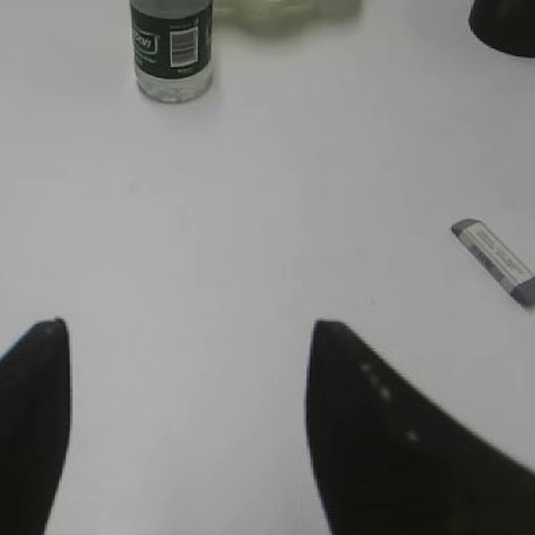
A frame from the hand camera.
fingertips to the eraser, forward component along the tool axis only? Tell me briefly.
25.3 centimetres forward.
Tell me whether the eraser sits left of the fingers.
no
